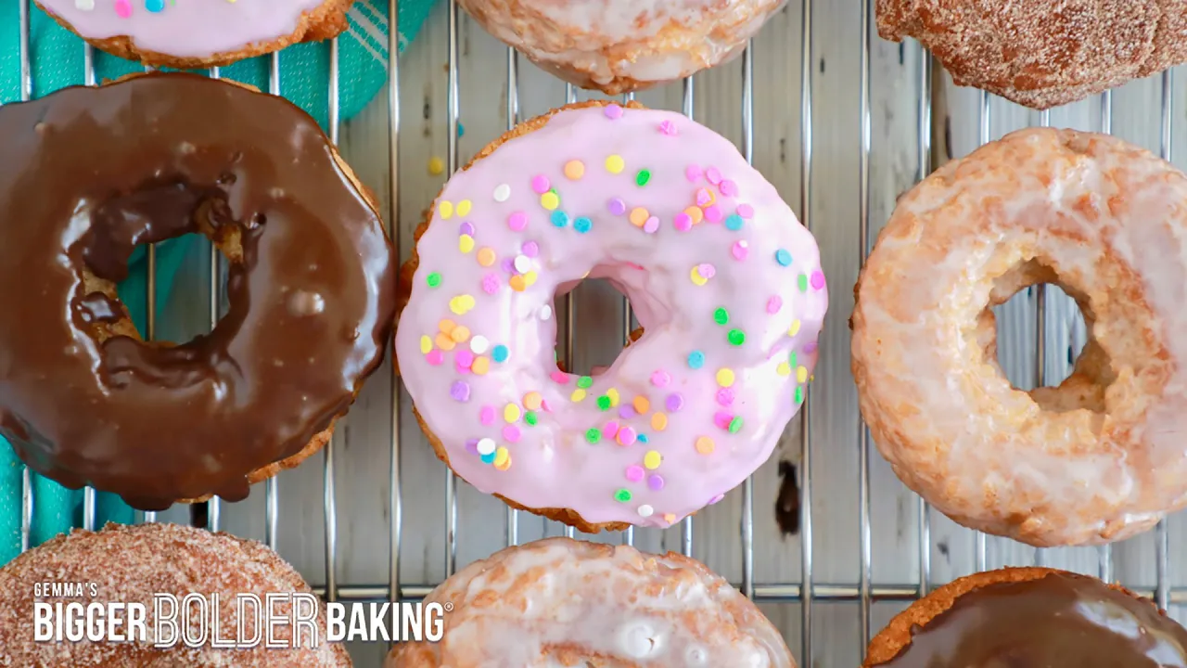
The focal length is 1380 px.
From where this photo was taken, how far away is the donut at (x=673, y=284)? Seen from the camera, the donut at (x=673, y=284) lies at a depth of 10.7 inches.
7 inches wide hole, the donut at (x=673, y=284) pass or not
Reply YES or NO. YES
